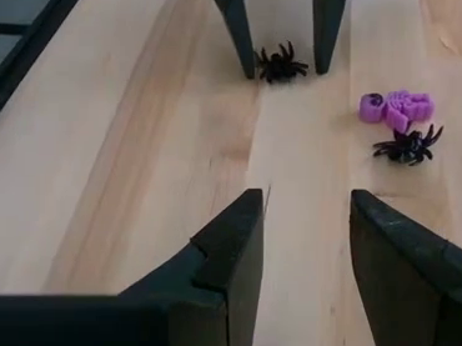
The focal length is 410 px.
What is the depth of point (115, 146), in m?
0.200
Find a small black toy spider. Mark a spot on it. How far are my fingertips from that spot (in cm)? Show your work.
Where the fingertips would meet: pixel (315, 214), depth ≈ 10.9 cm
Small black toy spider: pixel (405, 150), depth ≈ 18.7 cm
Forward = object depth - fingertip depth = 18.7 - 10.9 = 7.8 cm
Right of the fingertips ≈ 4.8 cm
Down from the fingertips ≈ -1.6 cm
Straight-line distance = sqrt(forward^2 + right^2 + down^2) = sqrt(7.8^2 + 4.8^2 + (-1.6)^2) = 9.3 cm
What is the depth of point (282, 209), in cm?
17.6
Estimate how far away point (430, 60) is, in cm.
22.7
